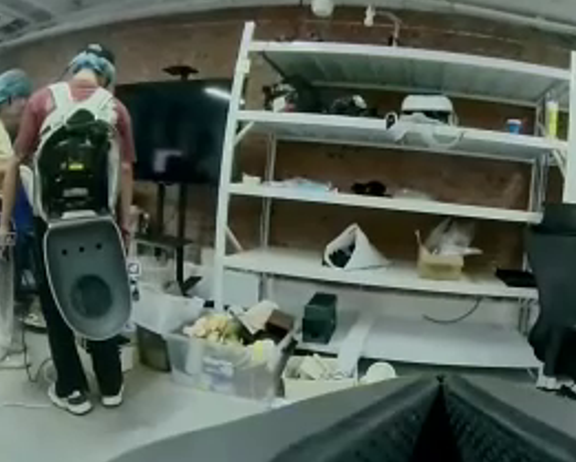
Looking through the camera, the point at (506, 18) is about 6.1 feet away.
Of the point at (356, 43) and the point at (446, 206), the one nearer the lens is the point at (446, 206).
The point at (484, 270) is at a depth of 6.4 feet.
The point at (442, 180) lies at a distance from the point at (510, 173) of about 1.8 feet.
In the real scene, the point at (446, 206) and the point at (506, 18) are separated by 5.5 feet, point to point.
